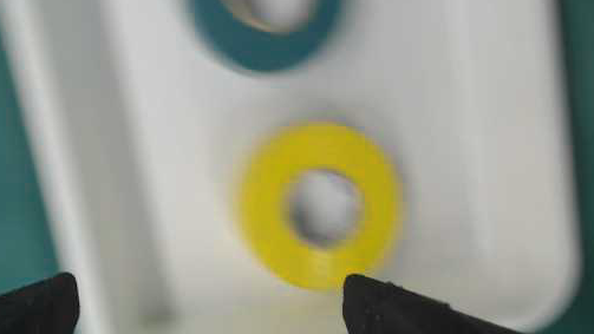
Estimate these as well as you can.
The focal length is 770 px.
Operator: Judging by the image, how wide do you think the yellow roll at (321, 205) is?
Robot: Approximately 7.5 cm
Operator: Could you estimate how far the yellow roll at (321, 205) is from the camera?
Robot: Approximately 34.9 cm
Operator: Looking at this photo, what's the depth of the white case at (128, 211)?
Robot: Approximately 33.9 cm
